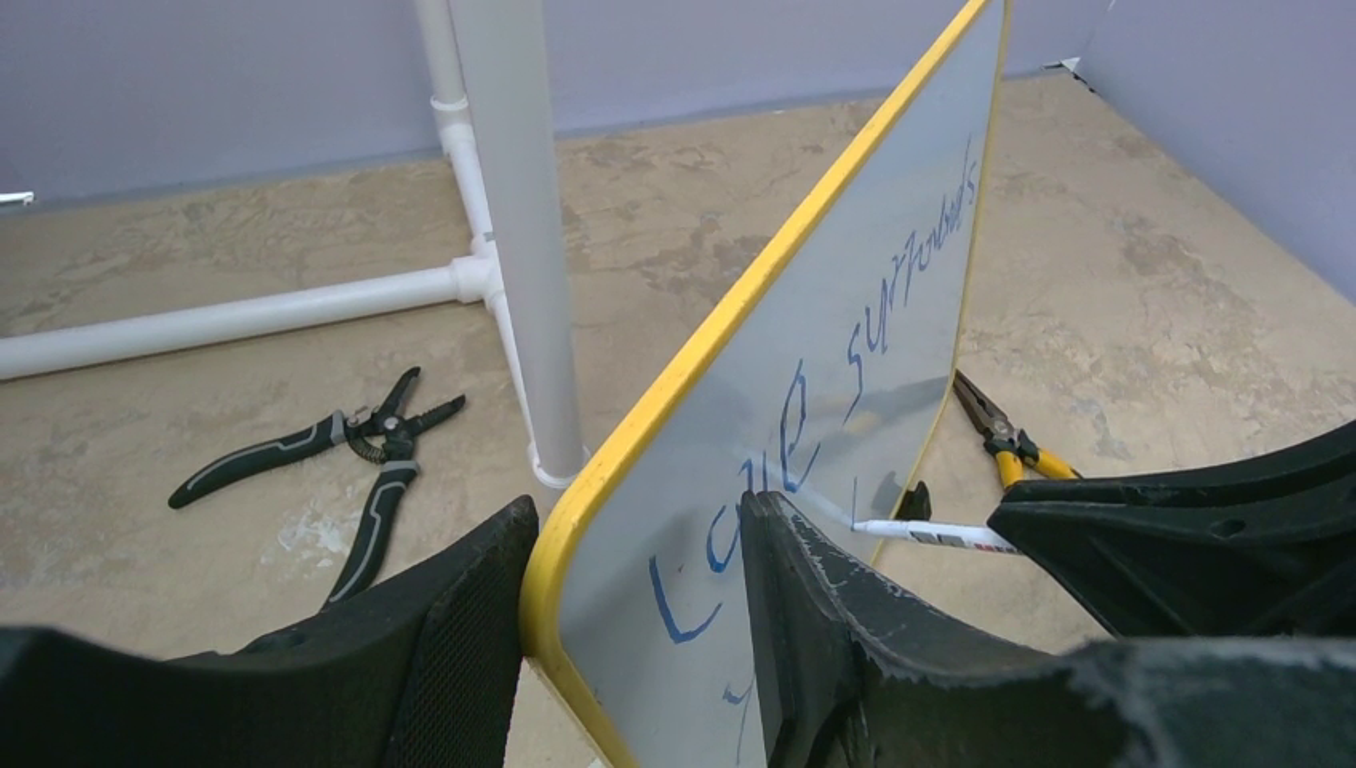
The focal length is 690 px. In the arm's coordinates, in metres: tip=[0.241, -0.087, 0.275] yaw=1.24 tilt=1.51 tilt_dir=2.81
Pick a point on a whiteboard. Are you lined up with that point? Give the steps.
Whiteboard: at (793, 400)
Going straight down, the gripper lands at: (651, 503)
Offset right in the picture ≈ 0.043 m
Offset up in the picture ≈ 0.053 m
Picture right, in the arm's axes = (cos(yaw), sin(yaw)) = (cos(1.24), sin(1.24)) = (0.325, 0.946)
Picture up, in the arm's axes = (-sin(yaw), cos(yaw)) = (-0.946, 0.325)
Move = offset right * picture right + offset up * picture up = 0.043 * (0.325, 0.946) + 0.053 * (-0.946, 0.325) = (-0.036, 0.058) m
Target = tip + move = (0.241, -0.087) + (-0.036, 0.058) = (0.205, -0.029) m
Distance to move = sqrt((-0.036)^2 + 0.058^2) = 0.068 m
Lined up (within 0.02 m)? 0.068 >= 0.02, so no
